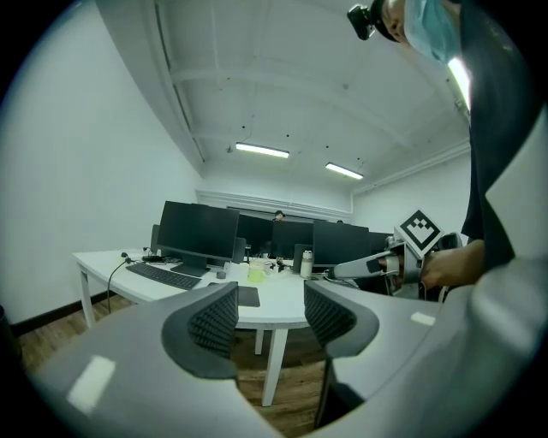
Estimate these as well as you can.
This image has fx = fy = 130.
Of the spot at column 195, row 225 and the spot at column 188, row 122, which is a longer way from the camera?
When the spot at column 195, row 225 and the spot at column 188, row 122 are compared by camera distance, the farther is the spot at column 188, row 122.
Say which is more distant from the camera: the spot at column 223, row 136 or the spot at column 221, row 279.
Depth comparison of the spot at column 223, row 136 and the spot at column 221, row 279: the farther is the spot at column 223, row 136.
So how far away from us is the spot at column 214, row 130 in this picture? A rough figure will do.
The spot at column 214, row 130 sits 280 cm from the camera.
